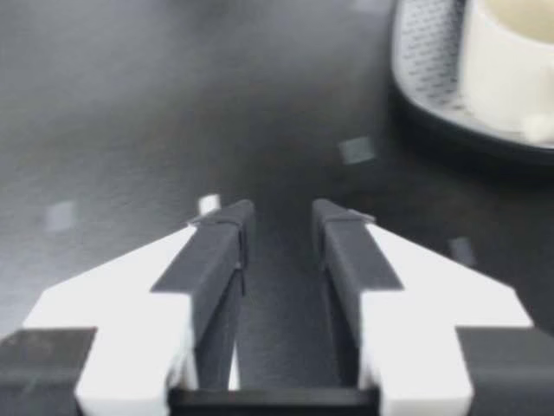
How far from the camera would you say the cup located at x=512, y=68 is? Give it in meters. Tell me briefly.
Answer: Roughly 0.284 m from the viewpoint.
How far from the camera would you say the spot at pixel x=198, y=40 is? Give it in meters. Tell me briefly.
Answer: Roughly 0.449 m from the viewpoint.
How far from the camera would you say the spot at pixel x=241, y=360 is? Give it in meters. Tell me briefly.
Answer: Roughly 0.332 m from the viewpoint.
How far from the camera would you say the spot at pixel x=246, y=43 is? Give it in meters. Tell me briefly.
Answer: Roughly 0.441 m from the viewpoint.
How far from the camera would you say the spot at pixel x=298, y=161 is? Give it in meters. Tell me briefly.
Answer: Roughly 0.388 m from the viewpoint.
